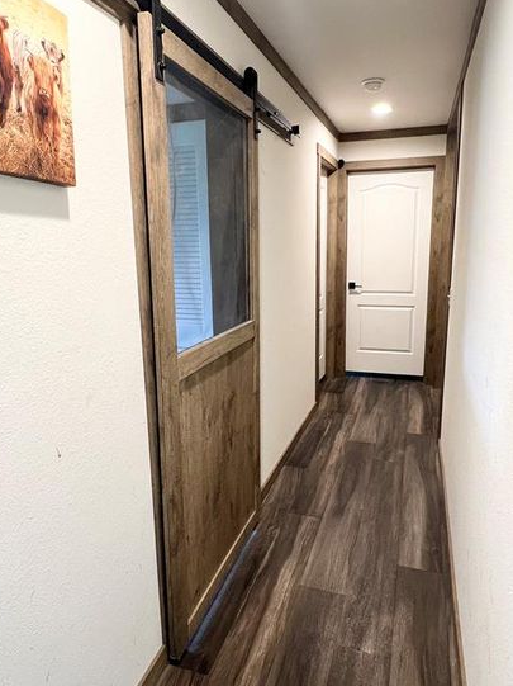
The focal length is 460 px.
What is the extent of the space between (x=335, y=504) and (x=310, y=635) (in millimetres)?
890

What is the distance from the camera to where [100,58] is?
3.66 ft

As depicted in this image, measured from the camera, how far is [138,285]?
1307 millimetres

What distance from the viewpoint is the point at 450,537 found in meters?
2.13

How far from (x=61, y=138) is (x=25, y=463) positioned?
0.69 m

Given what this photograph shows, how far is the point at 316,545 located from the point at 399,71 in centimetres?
264

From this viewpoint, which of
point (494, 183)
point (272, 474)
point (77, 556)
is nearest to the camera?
point (77, 556)

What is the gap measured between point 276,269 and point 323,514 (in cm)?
136

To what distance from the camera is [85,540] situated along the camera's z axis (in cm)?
117

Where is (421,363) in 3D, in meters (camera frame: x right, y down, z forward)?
(1.66, 0.20, 4.63)

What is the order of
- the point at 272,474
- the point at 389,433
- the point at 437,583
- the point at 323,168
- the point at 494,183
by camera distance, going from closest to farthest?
the point at 494,183 < the point at 437,583 < the point at 272,474 < the point at 389,433 < the point at 323,168

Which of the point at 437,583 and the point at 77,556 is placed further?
the point at 437,583

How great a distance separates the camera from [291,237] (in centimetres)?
292

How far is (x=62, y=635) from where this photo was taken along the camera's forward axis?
1.11 meters

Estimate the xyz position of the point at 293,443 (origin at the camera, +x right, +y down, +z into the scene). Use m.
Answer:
(0.25, 0.69, 3.17)

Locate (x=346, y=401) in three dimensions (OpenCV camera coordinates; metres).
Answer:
(0.81, 0.52, 4.14)

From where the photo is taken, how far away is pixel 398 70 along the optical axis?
2.63 metres

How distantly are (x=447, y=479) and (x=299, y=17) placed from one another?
235 cm

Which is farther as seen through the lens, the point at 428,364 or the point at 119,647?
the point at 428,364

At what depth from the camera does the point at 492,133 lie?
4.76 ft

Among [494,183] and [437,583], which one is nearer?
[494,183]

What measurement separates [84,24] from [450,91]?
2.75 metres

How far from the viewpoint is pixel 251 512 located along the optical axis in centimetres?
231
